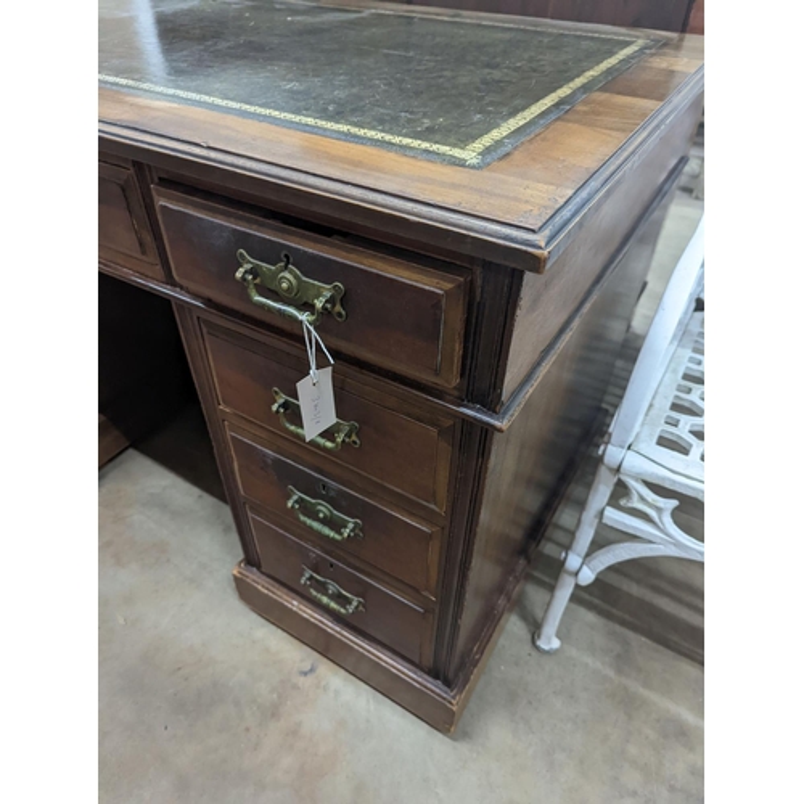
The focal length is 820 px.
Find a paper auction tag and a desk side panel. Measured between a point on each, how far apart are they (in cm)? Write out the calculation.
Paper auction tag: pixel (317, 402), depth ≈ 75.9 cm
Desk side panel: pixel (544, 447), depth ≈ 104.1 cm
Offset across the image ≈ 26.6 cm
Depth offset = 104.1 - 75.9 = 28.2 cm
Total distance = √(offset across the image² + depth offset²) = √(26.6² + 28.2²) = 38.8 cm
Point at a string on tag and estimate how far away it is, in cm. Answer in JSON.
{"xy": [311, 348], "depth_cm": 73.8}
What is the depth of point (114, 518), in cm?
143.4
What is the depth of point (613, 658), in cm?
121.0
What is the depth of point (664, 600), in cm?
129.3
